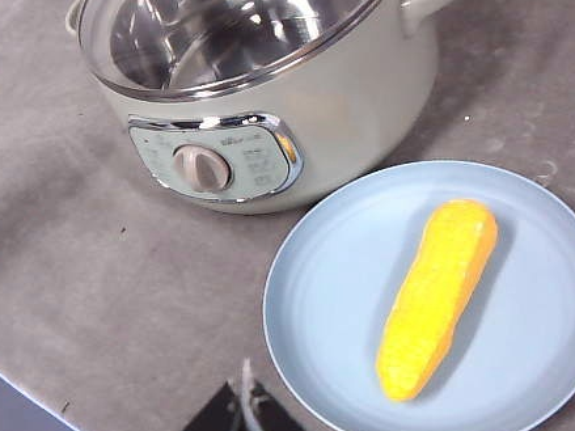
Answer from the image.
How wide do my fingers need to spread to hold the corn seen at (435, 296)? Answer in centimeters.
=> about 3.8 cm
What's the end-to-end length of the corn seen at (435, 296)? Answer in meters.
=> about 0.131 m
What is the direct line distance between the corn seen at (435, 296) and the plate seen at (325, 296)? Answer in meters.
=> about 0.083 m
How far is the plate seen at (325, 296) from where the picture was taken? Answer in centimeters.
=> about 40.4 cm
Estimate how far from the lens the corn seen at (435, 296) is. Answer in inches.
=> about 13.5 in
